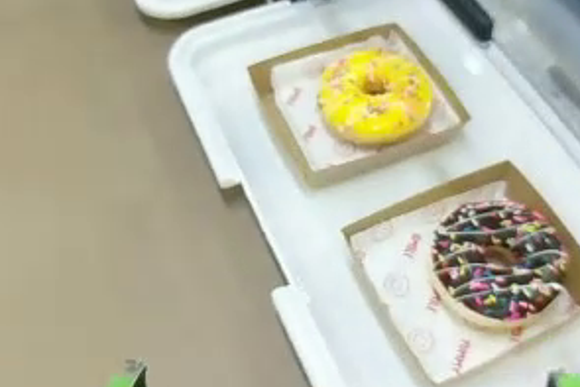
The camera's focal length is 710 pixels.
In reality, the yellow donut at column 374, row 91 is 0.089 meters wide.
When the sprinkled chocolate donut at column 496, row 258 and the yellow donut at column 374, row 91 are compared by distance to the camera, the closer is the sprinkled chocolate donut.
